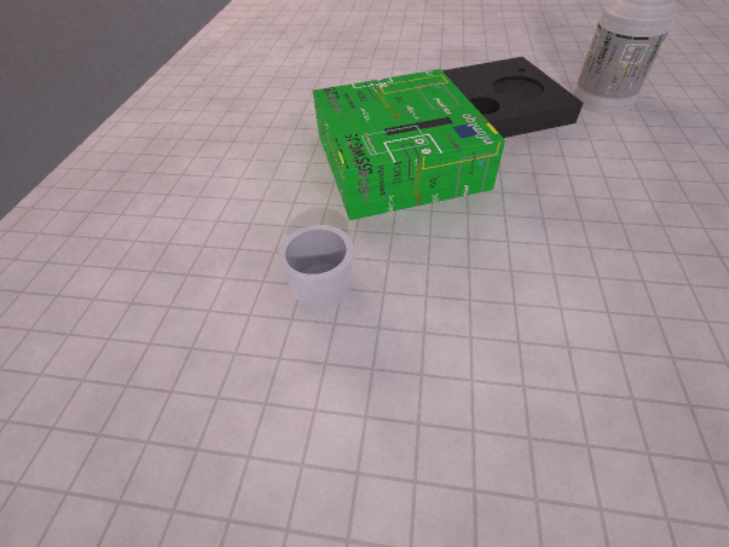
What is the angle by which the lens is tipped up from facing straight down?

40 deg

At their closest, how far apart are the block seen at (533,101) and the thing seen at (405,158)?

0.5cm

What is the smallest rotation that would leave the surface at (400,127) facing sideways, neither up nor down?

90 deg

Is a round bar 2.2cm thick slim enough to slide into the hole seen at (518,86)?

yes

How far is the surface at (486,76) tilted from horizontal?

1 deg

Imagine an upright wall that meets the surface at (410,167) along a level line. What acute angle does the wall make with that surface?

1 deg

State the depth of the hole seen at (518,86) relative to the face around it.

0.4cm

